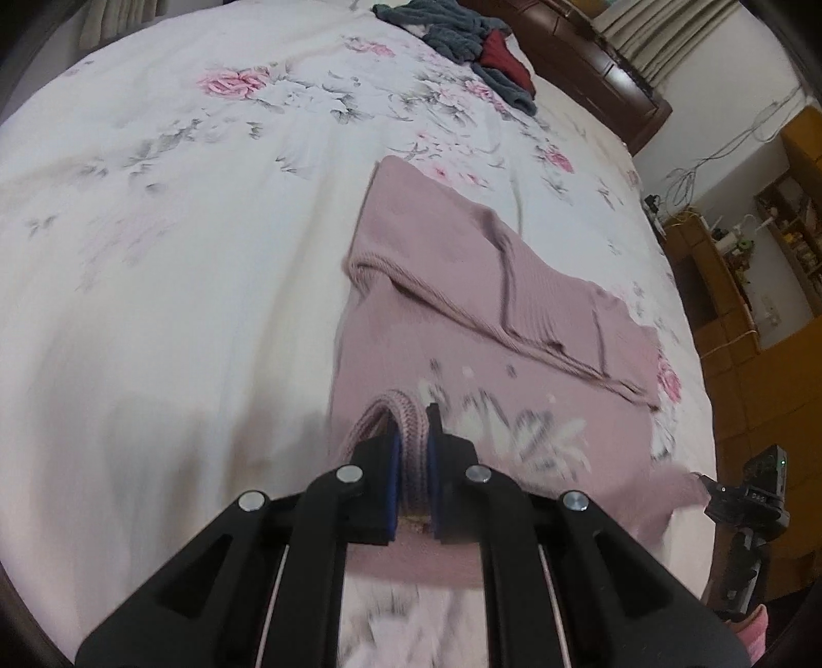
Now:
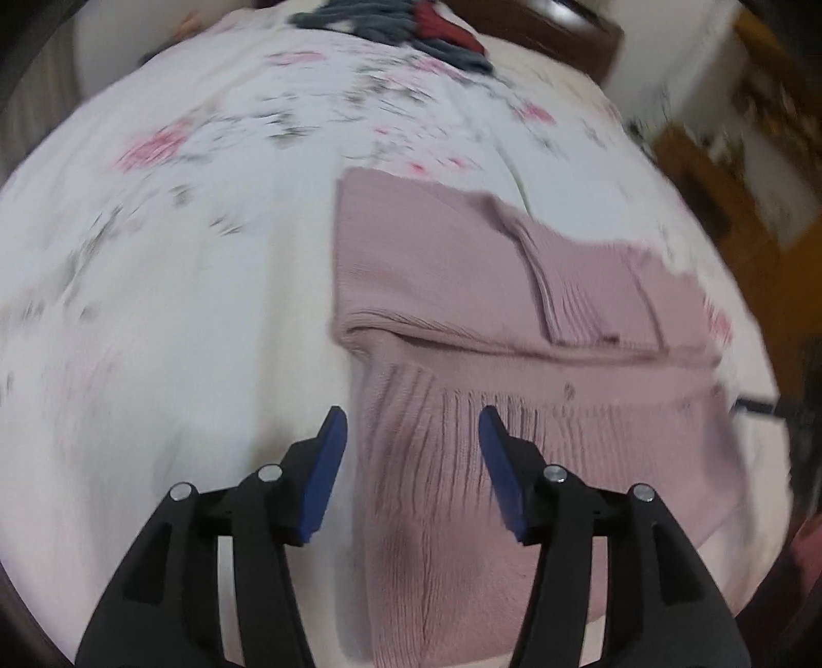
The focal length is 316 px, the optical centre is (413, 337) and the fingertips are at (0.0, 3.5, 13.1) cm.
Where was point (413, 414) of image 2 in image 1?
[386, 339]
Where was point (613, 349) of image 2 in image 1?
[558, 355]
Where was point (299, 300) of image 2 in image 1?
[326, 234]
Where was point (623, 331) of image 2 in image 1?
[570, 345]
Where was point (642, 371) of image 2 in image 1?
[581, 383]
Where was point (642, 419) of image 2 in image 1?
[570, 420]
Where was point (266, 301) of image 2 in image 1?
[303, 227]
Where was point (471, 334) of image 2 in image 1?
[444, 298]
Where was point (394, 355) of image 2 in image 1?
[384, 293]
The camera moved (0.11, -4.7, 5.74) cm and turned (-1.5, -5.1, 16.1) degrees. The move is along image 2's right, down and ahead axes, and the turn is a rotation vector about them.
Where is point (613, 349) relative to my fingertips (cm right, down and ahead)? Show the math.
Match in image 1: (558, 355)
Lens distortion: too large to triangulate
Depth by eye ≈ 24.6 cm
Right of the camera ≈ 18.3 cm
Down from the camera ≈ 1.1 cm
From the fingertips = (right, down, depth) − fingertips = (18.3, 1.1, 24.6) − (0.0, 3.5, 13.1) = (18.3, -2.4, 11.5) cm
If I closed now, would that point be between the fingertips? no
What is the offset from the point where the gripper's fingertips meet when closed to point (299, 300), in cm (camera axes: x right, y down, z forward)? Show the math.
Match in image 1: (326, 234)
Lens distortion: too large to triangulate
Depth by eye ≈ 18.4 cm
Right of the camera ≈ -7.0 cm
Down from the camera ≈ -2.3 cm
From the fingertips = (right, down, depth) − fingertips = (-7.0, -2.3, 18.4) − (0.0, 3.5, 13.1) = (-7.0, -5.8, 5.3) cm
If I closed now, would that point be between the fingertips? no
